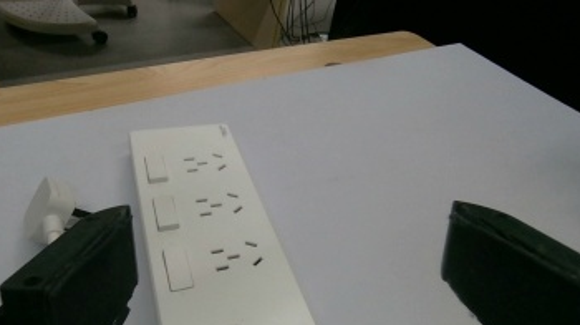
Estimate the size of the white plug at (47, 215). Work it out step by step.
Real size ≈ 4.0 cm
Edges: (35, 241), (64, 183)
Size in pixels = √((64 − 35)² + (241 − 183)²) = 65 px
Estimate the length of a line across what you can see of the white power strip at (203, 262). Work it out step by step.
Real size ≈ 8.4 cm
Edges: (151, 271), (282, 249)
Size in pixels = √((282 − 151)² + (271 − 249)²) = 133 px
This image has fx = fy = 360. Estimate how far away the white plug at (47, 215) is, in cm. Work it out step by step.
Distance from the camera = focal length × real size ÷ size in pixels = 360 × 4.0 ÷ 65 = 22.2 cm
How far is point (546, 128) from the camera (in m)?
0.456
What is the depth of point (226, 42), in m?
1.810
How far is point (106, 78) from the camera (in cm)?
42.0
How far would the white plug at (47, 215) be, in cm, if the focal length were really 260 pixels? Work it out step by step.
Distance from the camera = focal length × real size ÷ size in pixels = 260 × 4.0 ÷ 65 = 16.0 cm
